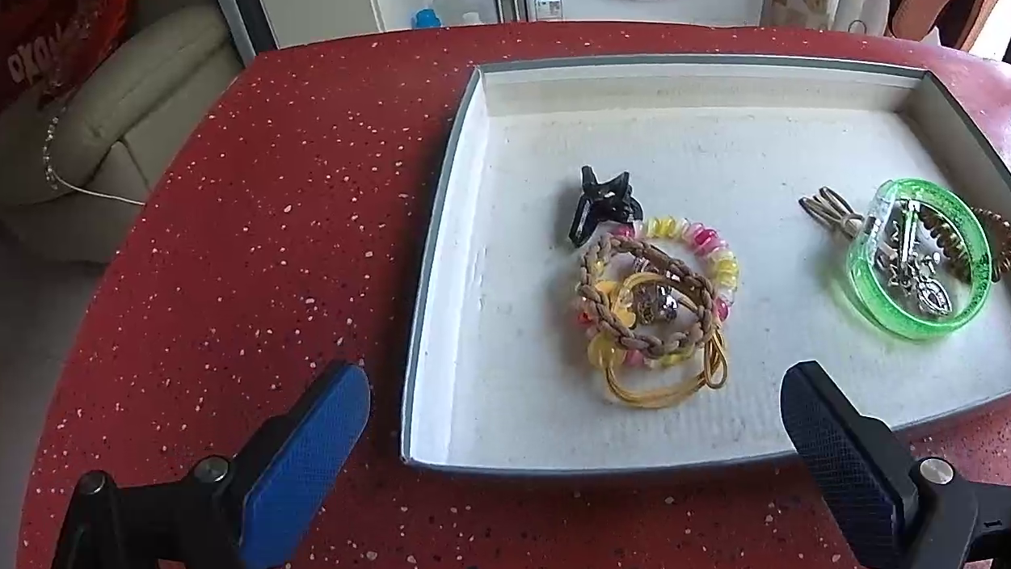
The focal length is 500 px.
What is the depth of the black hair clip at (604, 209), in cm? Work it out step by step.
Actual size ~ 3.1 cm
Opposite edges: (577, 206), (643, 215)
Apparent size = sqrt((643 - 577)**2 + (215 - 206)**2) = 67 px
Depth = focal length * actual size / apparent size = 500 * 3.1 / 67 = 23.1 cm
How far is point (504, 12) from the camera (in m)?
0.984
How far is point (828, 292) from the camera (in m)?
0.193
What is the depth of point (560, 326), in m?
0.193
